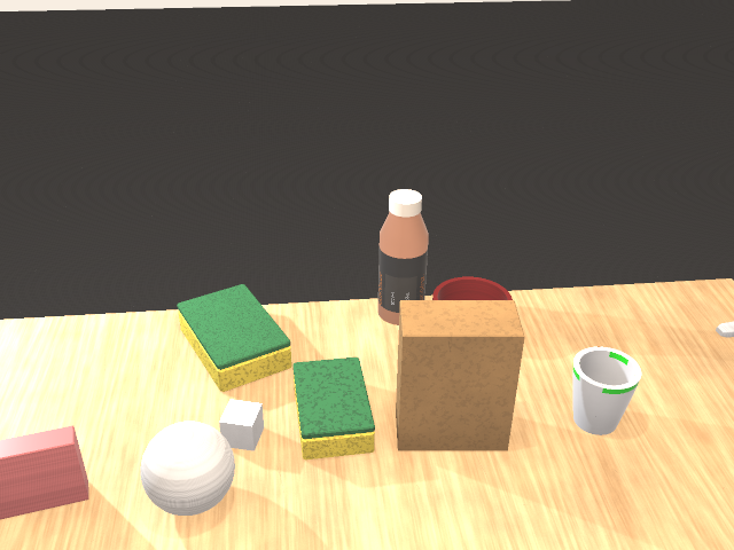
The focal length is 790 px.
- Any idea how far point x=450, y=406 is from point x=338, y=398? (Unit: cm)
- 9.3 cm.
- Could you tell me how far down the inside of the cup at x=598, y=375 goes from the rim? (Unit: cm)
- 5.4 cm.
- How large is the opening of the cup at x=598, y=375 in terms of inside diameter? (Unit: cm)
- 4.4 cm.
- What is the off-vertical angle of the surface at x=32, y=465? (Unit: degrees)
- 0°.
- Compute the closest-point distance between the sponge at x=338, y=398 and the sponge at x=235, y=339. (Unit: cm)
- 2.5 cm.
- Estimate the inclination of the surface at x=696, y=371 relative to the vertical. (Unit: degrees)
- 90°.
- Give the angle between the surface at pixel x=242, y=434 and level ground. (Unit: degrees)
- 90°.
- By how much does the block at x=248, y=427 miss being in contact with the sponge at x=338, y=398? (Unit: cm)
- 2.8 cm.
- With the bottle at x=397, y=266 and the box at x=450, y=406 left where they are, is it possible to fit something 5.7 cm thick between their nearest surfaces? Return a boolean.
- True
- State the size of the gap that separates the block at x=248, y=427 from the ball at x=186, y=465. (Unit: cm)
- 2.3 cm.
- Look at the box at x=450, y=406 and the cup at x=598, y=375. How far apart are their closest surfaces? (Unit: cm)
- 5.3 cm.
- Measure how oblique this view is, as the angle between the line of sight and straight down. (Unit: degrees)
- 57°.
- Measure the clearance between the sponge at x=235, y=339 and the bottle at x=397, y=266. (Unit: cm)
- 10.9 cm.
